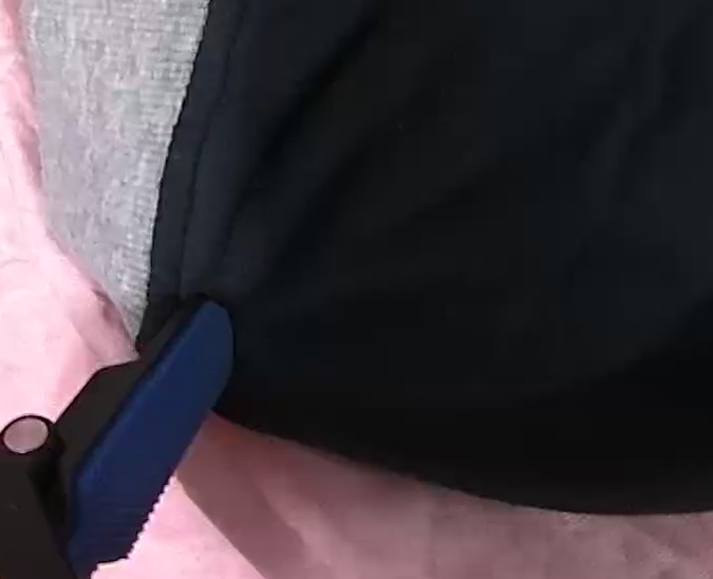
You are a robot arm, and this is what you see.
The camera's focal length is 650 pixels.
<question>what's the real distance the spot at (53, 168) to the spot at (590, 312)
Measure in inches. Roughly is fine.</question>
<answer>Around 4 in</answer>
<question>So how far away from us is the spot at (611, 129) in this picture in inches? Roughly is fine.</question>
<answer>Around 4 in</answer>
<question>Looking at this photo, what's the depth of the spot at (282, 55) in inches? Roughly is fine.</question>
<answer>Around 4 in</answer>
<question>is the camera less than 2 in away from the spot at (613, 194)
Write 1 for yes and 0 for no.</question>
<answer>0</answer>
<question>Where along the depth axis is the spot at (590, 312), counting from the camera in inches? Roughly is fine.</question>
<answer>Around 4 in</answer>
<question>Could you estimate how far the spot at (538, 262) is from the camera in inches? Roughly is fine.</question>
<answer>Around 4 in</answer>
